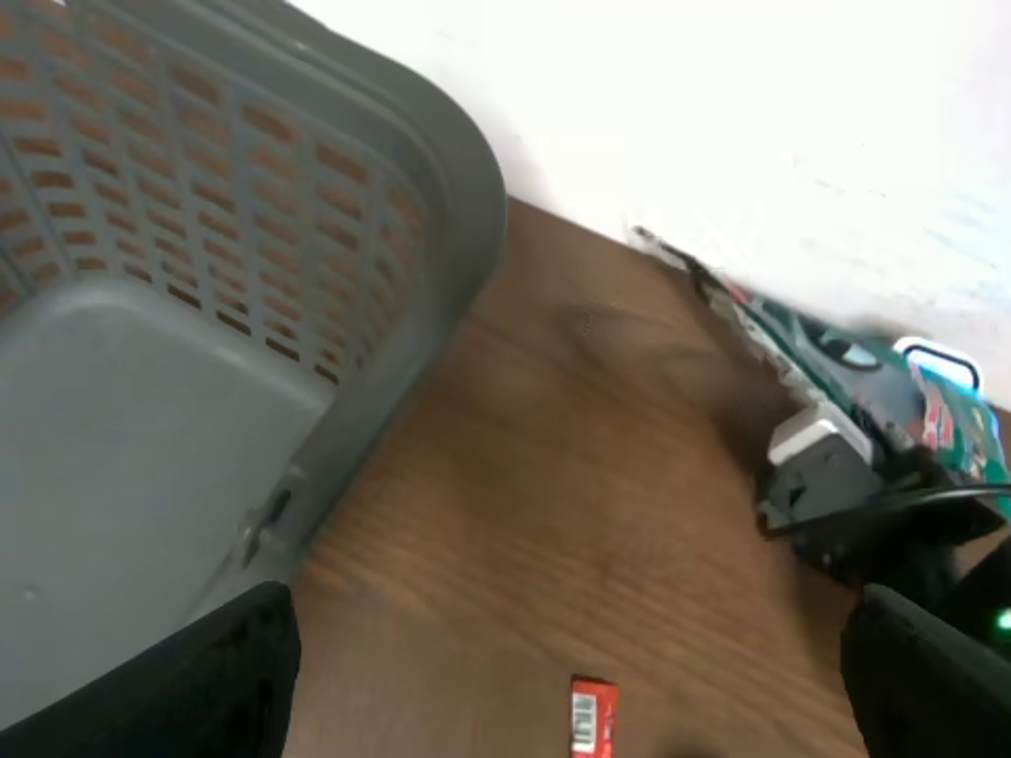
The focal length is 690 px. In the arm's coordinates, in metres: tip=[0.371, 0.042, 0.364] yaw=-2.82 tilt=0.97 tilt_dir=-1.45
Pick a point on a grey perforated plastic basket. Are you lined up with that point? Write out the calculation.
Grey perforated plastic basket: pixel (196, 196)
Spot straight below the gripper: (386, 708)
Error right in the picture: about -0.143 m
Error up in the picture: about 0.246 m
Picture right, in the arm's axes = (cos(yaw), sin(yaw)) = (cos(-2.82), sin(-2.82)) = (-0.949, -0.316)
Picture up, in the arm's axes = (-sin(yaw), cos(yaw)) = (0.316, -0.949)
Move = error right * picture right + error up * picture up = -0.143 * (-0.949, -0.316) + 0.246 * (0.316, -0.949) = (0.213, -0.188) m
Goal = tip + move = (0.371, 0.042) + (0.213, -0.188) = (0.584, -0.146) m
Distance to move = sqrt(0.213^2 + (-0.188)^2) = 0.284 m
Lined up (within 0.02 m)? 0.284 >= 0.02, so no
